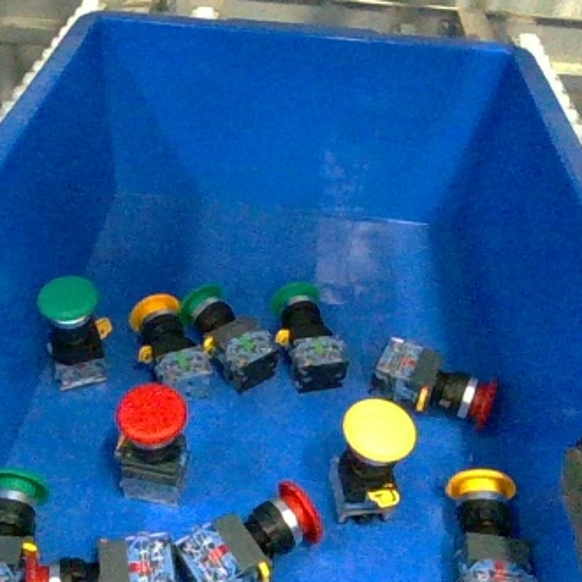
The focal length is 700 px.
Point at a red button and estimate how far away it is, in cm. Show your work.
Position in the image: (153, 410)
Edges: (116, 415), (185, 415)
Size in the image = 185 − 116 = 69 px
Actual size ≈ 3.9 cm
Distance = focal length × actual size / size in the image = 700 × 3.9 / 69 = 39.6 cm
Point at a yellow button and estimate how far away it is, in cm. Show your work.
Position in the image: (380, 431)
Edges: (343, 431), (415, 431)
Size in the image = 415 − 343 = 72 px
Actual size ≈ 4.1 cm
Distance = focal length × actual size / size in the image = 700 × 4.1 / 72 = 39.9 cm
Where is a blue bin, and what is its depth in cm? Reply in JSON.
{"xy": [412, 176], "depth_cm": 62.5}
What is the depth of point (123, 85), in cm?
61.2
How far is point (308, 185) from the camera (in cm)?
64.6
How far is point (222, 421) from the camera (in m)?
0.469
